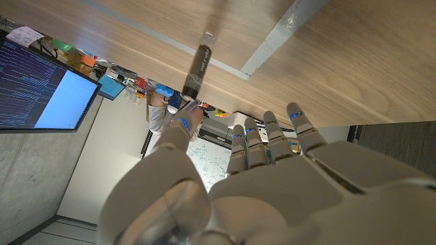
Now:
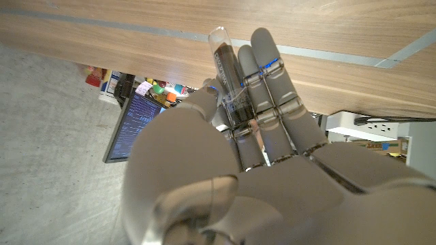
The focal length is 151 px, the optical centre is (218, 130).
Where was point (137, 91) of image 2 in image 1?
[11, 37]
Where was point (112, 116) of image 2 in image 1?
out of view
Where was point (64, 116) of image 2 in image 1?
out of view
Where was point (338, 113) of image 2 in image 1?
[235, 113]
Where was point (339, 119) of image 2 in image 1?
[234, 118]
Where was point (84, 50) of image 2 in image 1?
out of view
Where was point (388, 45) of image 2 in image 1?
[234, 57]
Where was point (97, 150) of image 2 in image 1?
out of view
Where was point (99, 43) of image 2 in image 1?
out of view
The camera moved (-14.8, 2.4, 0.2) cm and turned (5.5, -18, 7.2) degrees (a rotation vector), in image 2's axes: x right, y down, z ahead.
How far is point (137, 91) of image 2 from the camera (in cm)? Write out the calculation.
In image 1: (11, 37)
Lens distortion: small, but non-square pixels can throw off triangulation
Depth ≈ 77.0 cm
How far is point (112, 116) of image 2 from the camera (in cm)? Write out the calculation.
In image 1: out of view, so can't triangulate
Depth ≈ 126.0 cm
